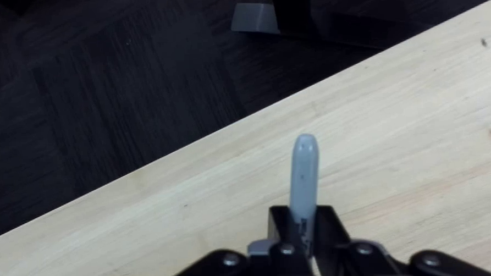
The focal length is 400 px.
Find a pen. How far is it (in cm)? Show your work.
Pixel: (304, 170)
Opposite edges: (290, 193), (317, 194)
Apparent span = √((317 - 290)² + (194 - 193)²) = 27 px
Actual span ≈ 1.1 cm
Depth = focal length × actual span / apparent span = 400 × 1.1 / 27 = 16.3 cm
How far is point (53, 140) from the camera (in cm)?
131.8
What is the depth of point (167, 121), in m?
1.25
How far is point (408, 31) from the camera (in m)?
1.09
